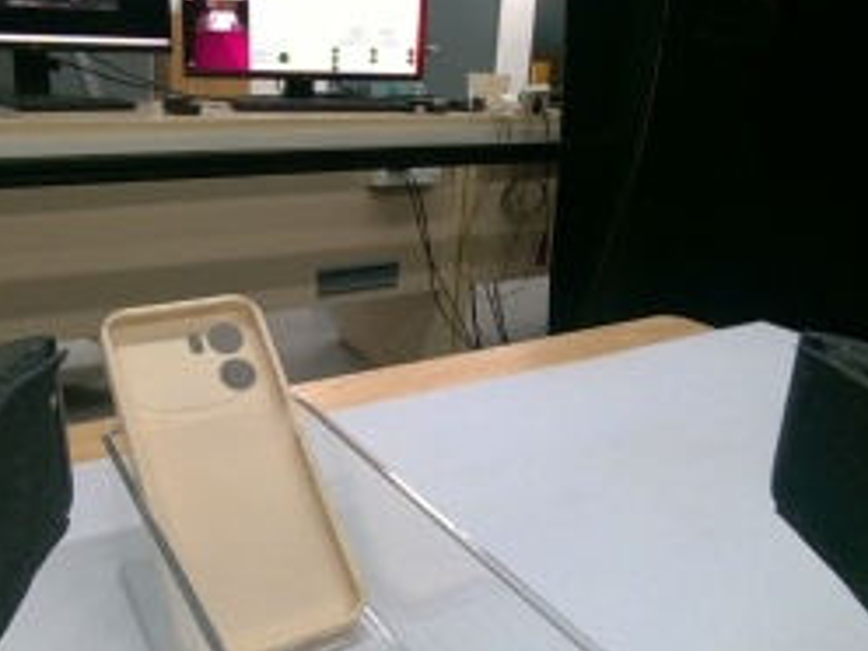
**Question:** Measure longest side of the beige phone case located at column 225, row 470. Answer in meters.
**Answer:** ~0.172 m

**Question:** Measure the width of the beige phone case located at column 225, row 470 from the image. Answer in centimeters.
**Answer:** ~7.6 cm

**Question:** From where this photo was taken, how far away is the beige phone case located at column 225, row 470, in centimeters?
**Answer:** ~34.6 cm

